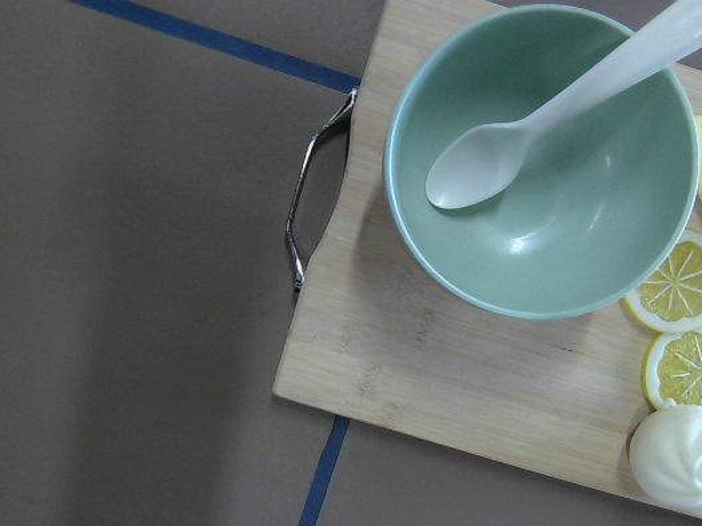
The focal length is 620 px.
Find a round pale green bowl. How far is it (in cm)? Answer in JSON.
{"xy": [594, 212], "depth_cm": 31.1}
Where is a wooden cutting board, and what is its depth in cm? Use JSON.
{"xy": [386, 350], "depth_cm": 34.6}
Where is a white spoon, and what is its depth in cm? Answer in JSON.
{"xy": [482, 160], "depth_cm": 30.4}
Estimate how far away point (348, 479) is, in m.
0.361
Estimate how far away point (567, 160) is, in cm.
31.5
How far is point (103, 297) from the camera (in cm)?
34.8
